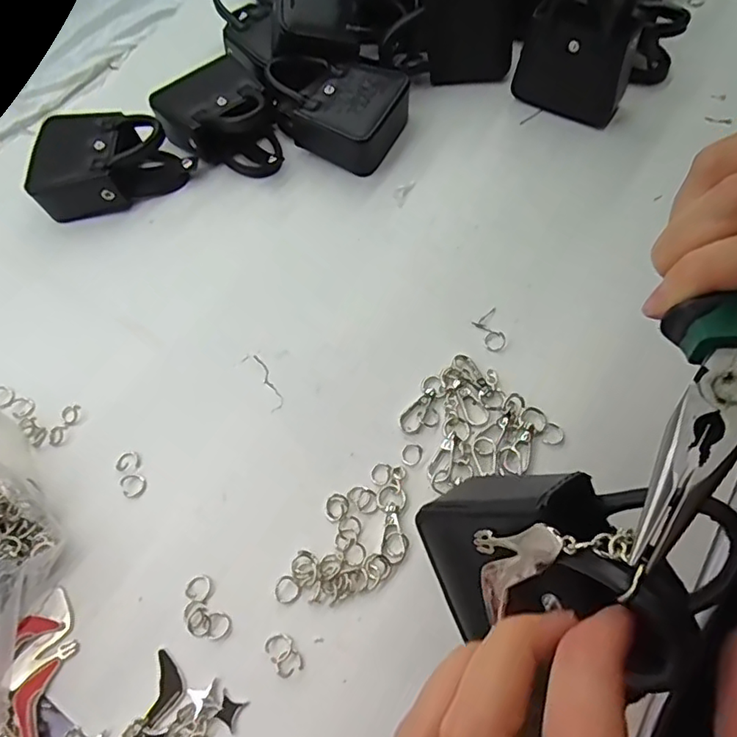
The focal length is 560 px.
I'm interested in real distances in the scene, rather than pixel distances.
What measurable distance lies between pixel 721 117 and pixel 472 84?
18.5 cm

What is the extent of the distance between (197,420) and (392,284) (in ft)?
0.48

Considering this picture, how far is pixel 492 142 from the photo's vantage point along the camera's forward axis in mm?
415

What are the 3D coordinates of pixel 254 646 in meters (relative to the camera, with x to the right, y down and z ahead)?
(-0.055, 0.134, 0.268)

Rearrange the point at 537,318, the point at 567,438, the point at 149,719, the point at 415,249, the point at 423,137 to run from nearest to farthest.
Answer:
the point at 149,719, the point at 567,438, the point at 537,318, the point at 415,249, the point at 423,137

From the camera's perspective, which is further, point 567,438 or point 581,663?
point 567,438

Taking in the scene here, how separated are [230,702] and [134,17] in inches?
21.71

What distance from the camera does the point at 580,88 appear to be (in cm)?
39.6

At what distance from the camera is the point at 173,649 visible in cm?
26.9

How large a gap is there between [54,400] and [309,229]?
19.6 cm

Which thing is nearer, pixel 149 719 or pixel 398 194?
pixel 149 719

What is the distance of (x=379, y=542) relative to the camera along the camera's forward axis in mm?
284

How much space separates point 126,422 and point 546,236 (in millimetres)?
294

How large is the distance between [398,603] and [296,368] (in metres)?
0.14

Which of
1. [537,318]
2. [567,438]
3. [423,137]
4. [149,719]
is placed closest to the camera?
[149,719]

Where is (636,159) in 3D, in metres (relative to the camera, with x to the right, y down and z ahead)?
(0.193, -0.150, 0.400)

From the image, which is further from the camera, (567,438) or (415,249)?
(415,249)

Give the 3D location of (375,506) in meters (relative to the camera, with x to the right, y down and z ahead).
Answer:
(0.004, 0.073, 0.294)

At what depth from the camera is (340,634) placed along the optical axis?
0.27m

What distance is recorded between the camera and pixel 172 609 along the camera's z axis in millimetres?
278

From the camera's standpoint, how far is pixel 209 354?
347 mm

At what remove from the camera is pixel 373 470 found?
30.4 cm

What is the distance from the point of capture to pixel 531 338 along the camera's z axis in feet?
1.10
